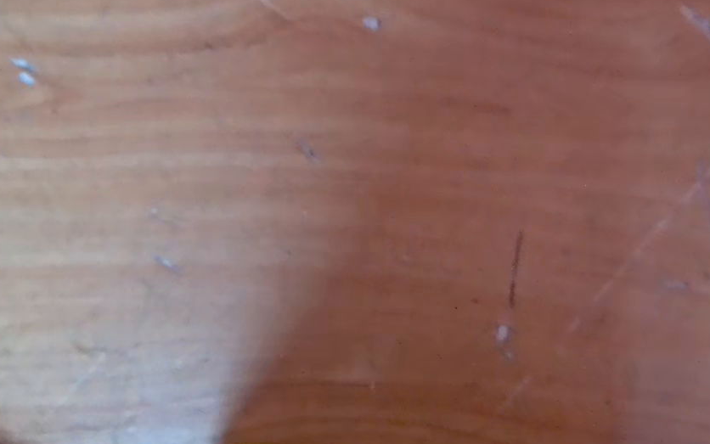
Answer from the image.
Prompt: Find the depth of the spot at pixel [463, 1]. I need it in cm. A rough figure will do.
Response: about 9 centimeters

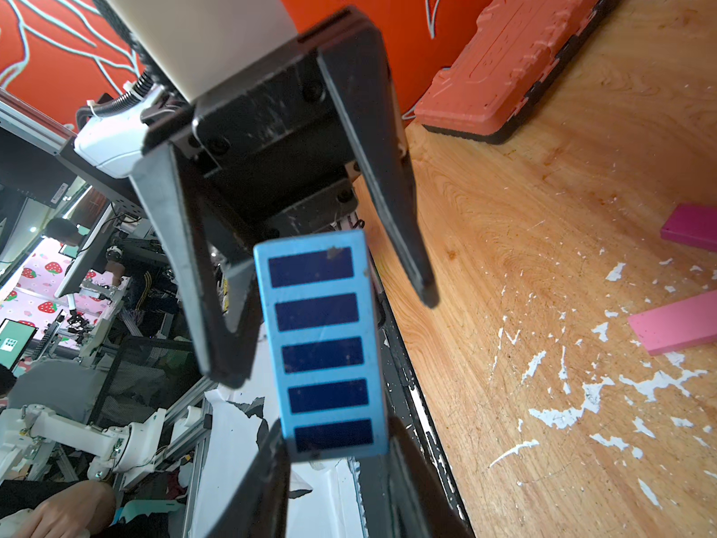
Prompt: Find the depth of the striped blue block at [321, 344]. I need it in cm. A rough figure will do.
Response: about 8 centimeters

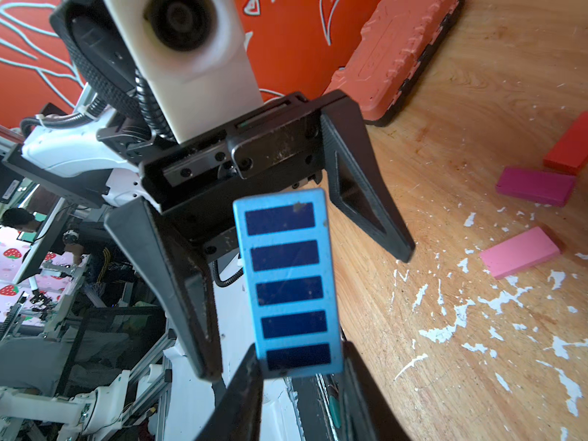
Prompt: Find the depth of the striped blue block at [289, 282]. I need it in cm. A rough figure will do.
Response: about 8 centimeters

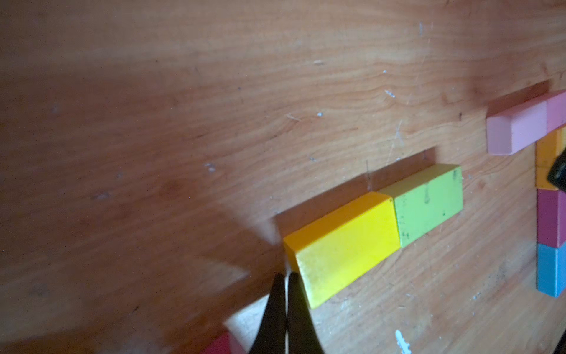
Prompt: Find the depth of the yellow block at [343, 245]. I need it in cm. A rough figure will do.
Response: about 9 centimeters

